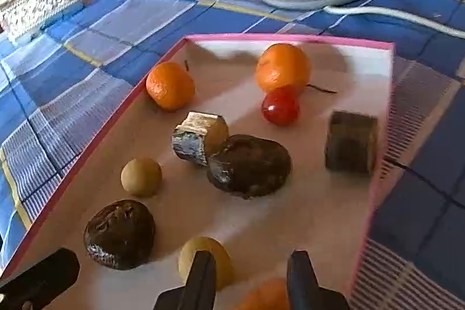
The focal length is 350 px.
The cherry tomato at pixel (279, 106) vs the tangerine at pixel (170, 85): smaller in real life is the cherry tomato.
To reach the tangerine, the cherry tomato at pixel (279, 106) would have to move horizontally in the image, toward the left.
